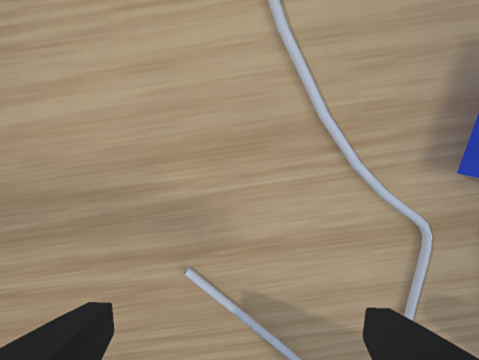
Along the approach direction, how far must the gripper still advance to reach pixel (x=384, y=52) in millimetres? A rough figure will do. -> 58 mm
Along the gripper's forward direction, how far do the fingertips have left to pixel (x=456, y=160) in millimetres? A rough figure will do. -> 60 mm
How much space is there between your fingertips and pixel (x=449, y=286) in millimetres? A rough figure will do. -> 139 mm
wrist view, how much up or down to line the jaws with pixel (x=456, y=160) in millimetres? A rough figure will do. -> 47 mm up
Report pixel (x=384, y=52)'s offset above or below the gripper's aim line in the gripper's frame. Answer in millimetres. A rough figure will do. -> 100 mm up
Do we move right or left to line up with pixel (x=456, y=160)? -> right
